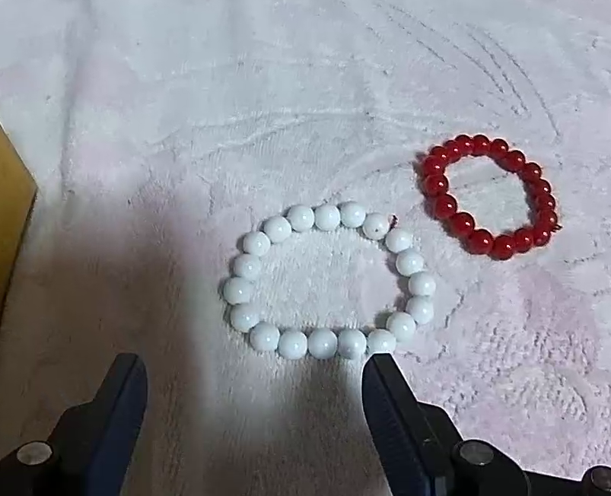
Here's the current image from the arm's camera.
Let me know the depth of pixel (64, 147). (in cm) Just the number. 19
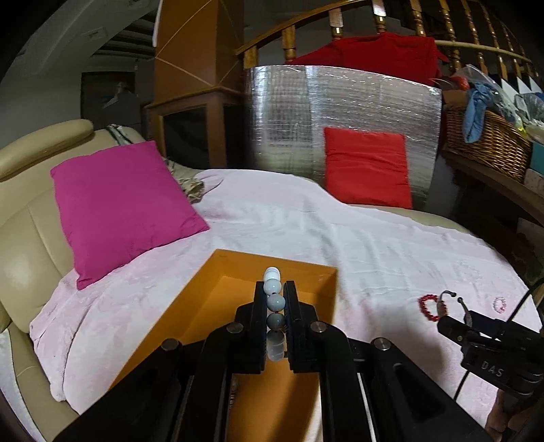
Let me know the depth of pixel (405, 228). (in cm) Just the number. 51
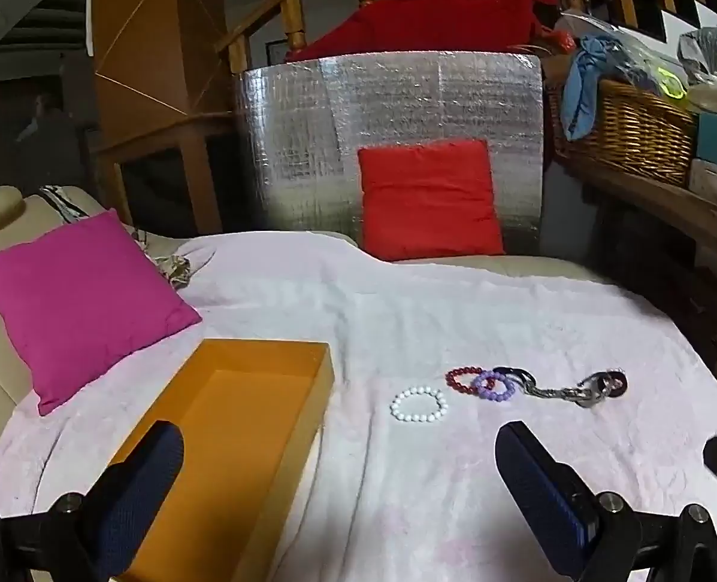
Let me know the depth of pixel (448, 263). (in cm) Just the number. 92
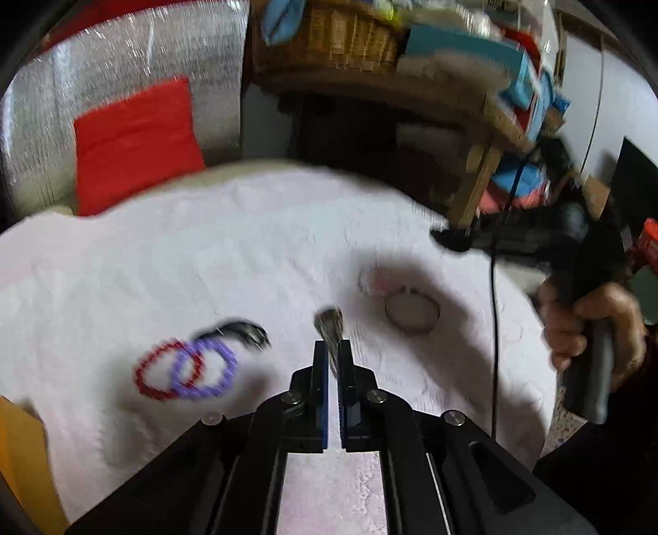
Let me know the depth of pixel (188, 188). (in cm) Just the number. 47
